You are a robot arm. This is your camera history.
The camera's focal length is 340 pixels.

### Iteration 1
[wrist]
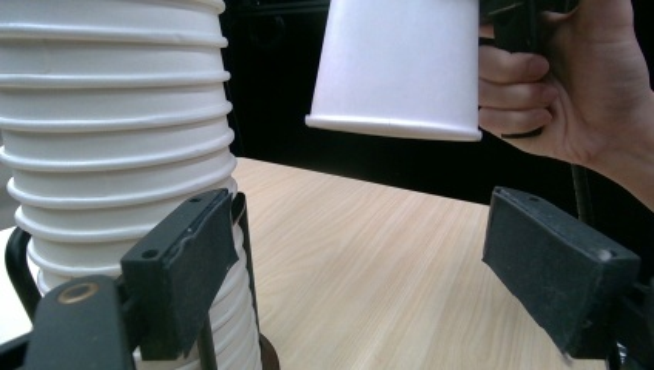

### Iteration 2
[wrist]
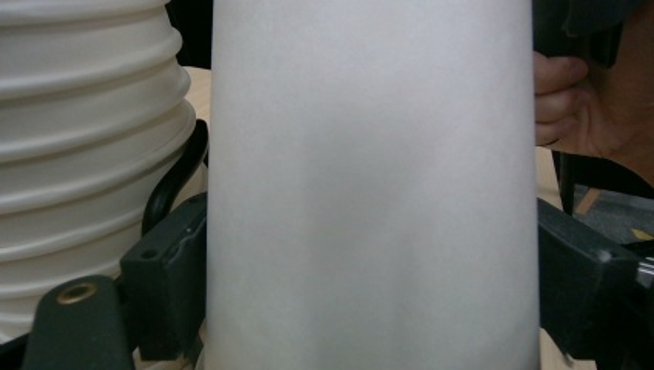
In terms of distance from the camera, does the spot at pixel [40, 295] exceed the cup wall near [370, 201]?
Yes.
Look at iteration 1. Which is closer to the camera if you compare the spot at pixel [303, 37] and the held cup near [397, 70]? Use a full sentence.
Of the spot at pixel [303, 37] and the held cup near [397, 70], the shallower in depth is the held cup near [397, 70].
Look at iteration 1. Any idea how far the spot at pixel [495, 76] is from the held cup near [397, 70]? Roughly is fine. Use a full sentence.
The real-world distance between the spot at pixel [495, 76] and the held cup near [397, 70] is approximately 10 cm.
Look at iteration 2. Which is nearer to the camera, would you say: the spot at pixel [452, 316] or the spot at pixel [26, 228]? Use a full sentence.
When the spot at pixel [452, 316] and the spot at pixel [26, 228] are compared by distance to the camera, the closer is the spot at pixel [452, 316].
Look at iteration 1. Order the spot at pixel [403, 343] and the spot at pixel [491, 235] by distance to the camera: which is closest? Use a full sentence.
From the camera's viewpoint, the closer of the spot at pixel [403, 343] and the spot at pixel [491, 235] is the spot at pixel [491, 235].
